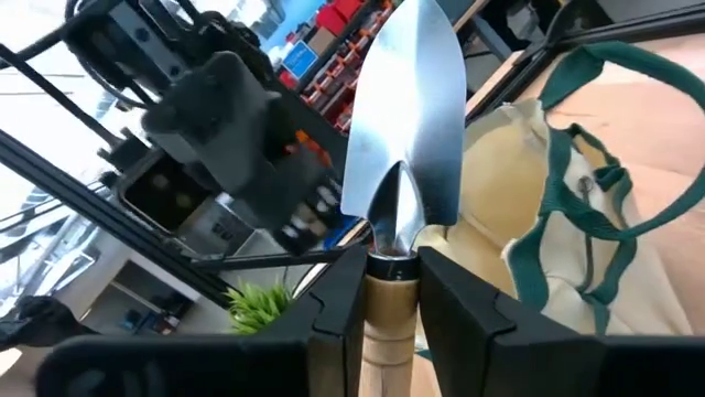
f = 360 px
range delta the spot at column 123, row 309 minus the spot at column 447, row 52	163.4 inches.
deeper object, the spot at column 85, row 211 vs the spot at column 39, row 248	The spot at column 39, row 248.
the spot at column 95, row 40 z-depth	6.8 inches.
